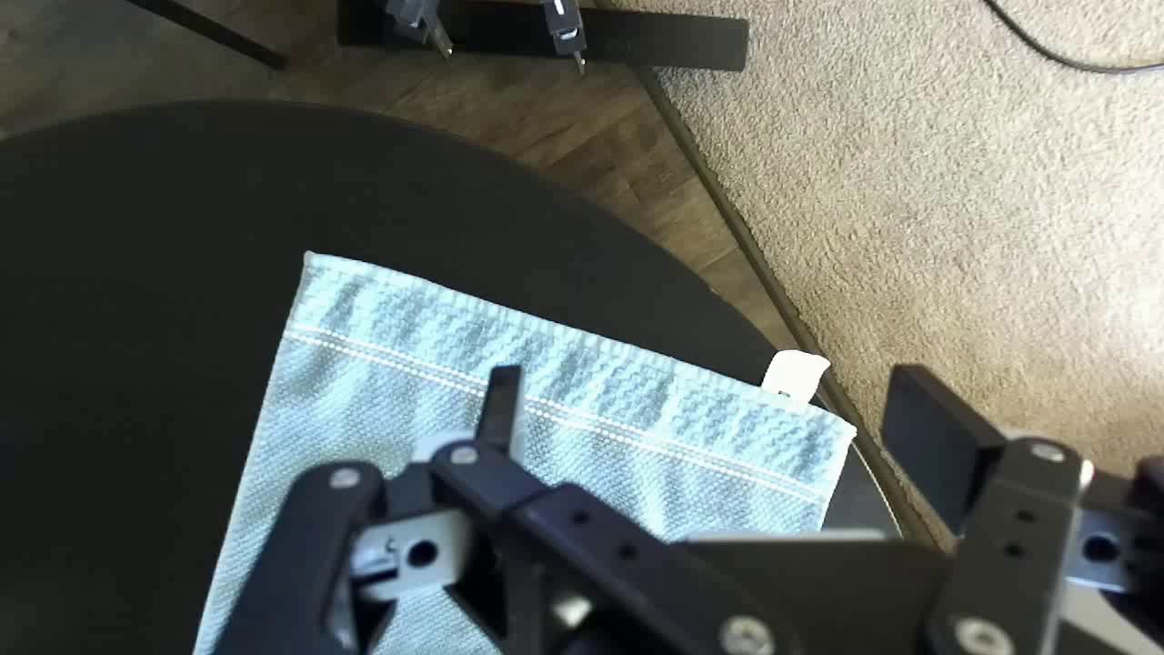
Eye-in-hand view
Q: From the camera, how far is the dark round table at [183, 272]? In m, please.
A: 0.465 metres
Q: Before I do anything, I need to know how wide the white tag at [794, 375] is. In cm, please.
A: 3.8 centimetres
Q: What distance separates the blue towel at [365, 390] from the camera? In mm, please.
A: 472 millimetres
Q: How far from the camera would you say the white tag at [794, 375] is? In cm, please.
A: 46.5 centimetres
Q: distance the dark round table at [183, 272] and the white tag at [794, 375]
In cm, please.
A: 43.2 centimetres
